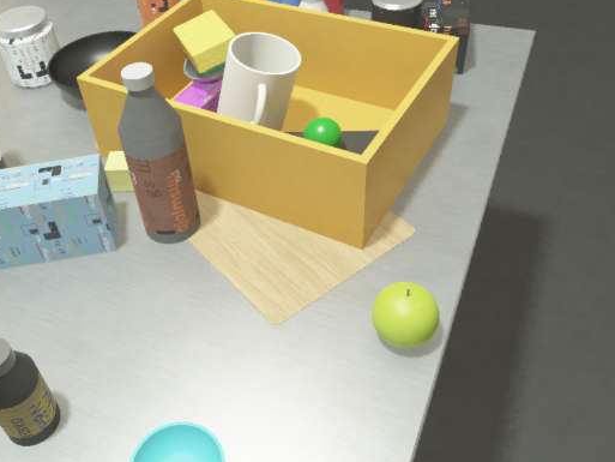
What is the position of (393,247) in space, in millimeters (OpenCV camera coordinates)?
(92, 18, 713)

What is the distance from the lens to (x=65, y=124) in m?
0.899

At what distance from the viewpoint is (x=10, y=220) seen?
65.7 cm

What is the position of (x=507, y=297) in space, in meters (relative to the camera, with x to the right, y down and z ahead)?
(0.421, 0.139, 1.428)

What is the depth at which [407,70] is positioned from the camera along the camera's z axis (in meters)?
0.835

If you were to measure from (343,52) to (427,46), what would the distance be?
0.381 ft

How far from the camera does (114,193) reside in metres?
0.789

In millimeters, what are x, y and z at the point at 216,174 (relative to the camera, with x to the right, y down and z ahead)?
(-107, -66, 748)

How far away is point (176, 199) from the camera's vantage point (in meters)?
0.684

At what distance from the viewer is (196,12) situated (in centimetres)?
91.4

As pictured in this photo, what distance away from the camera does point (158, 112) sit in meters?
0.619

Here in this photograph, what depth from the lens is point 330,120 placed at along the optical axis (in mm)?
785

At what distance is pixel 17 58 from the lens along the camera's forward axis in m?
0.928
